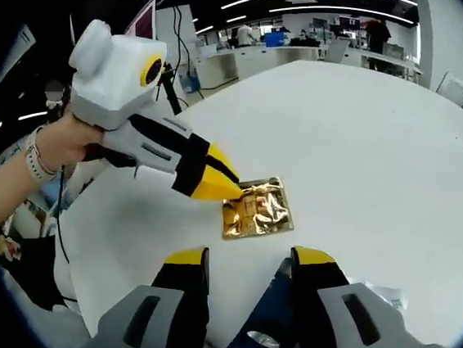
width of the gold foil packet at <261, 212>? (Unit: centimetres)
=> The estimated width of the gold foil packet at <261, 212> is 6.3 centimetres.
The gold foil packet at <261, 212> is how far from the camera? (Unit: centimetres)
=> The depth of the gold foil packet at <261, 212> is 16.0 centimetres.
